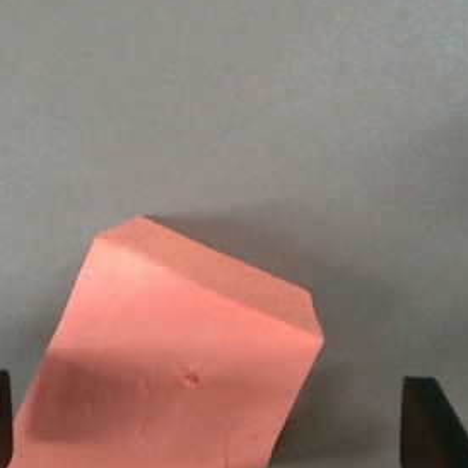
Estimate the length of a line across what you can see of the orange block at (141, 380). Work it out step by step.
True size ≈ 5.5 cm
Edge pixels: (52, 341), (275, 439)
Size in pixels = √((275 − 52)² + (439 − 341)²) = 244 px
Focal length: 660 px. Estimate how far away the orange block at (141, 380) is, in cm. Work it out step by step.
Distance from the camera = focal length × true size ÷ size in pixels = 660 × 5.5 ÷ 244 = 14.9 cm
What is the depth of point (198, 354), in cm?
14.8
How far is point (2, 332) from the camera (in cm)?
20.9
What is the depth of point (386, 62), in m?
0.207
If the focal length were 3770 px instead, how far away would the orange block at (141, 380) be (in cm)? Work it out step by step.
Distance from the camera = focal length × true size ÷ size in pixels = 3770 × 5.5 ÷ 244 = 85.0 cm
